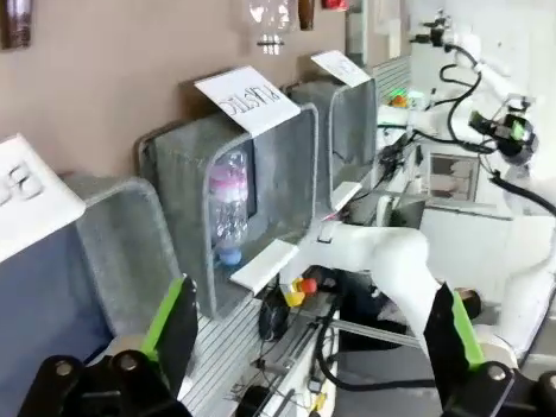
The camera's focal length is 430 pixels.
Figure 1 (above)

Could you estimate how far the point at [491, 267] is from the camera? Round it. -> About 9 feet.
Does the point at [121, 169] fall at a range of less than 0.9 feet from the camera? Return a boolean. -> False
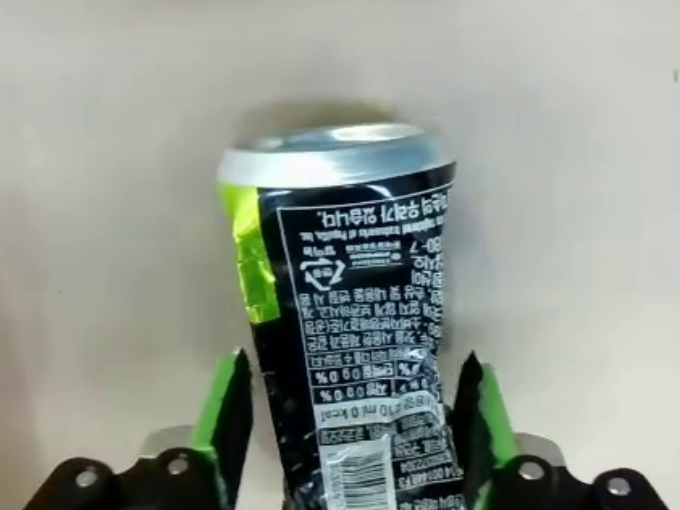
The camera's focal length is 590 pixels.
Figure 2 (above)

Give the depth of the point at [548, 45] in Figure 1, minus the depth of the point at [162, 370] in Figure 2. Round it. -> 7 feet.
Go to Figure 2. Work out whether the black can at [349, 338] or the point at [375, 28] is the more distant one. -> The point at [375, 28].
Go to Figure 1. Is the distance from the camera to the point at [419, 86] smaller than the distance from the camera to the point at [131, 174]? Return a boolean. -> False
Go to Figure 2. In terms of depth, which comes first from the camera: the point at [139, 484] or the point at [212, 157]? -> The point at [139, 484].
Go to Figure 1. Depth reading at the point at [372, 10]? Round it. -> About 5 feet.
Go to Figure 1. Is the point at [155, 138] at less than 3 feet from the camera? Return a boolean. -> True
